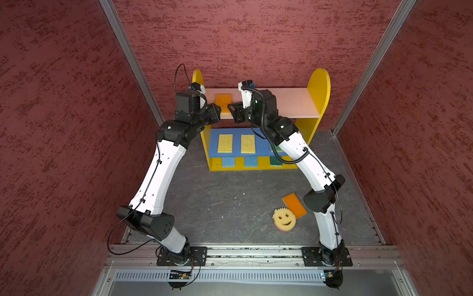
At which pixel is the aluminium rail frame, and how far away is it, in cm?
(376, 270), 76.7 cm
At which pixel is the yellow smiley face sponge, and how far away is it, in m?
(283, 219), 0.824 m
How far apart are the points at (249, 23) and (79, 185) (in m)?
0.901
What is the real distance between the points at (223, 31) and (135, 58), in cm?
46.5
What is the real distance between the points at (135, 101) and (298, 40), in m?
0.877
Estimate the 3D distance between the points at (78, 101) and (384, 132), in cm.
126.4
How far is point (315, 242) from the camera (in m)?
0.799
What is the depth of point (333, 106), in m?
1.129
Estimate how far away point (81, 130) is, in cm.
62.3
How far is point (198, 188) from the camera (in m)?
0.961
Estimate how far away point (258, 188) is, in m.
0.965
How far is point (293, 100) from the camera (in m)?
0.796
